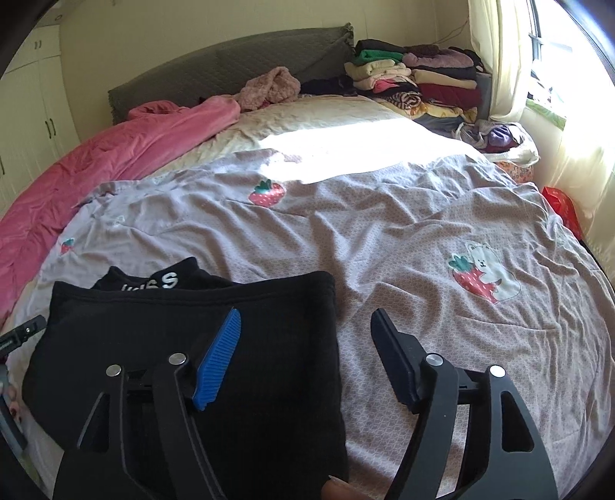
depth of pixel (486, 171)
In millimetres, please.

351

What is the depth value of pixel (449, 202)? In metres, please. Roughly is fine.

0.29

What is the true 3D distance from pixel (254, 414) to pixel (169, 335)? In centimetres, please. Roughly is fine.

11

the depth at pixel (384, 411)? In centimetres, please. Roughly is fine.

13

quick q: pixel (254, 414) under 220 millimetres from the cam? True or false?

true

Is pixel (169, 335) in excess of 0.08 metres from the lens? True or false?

true

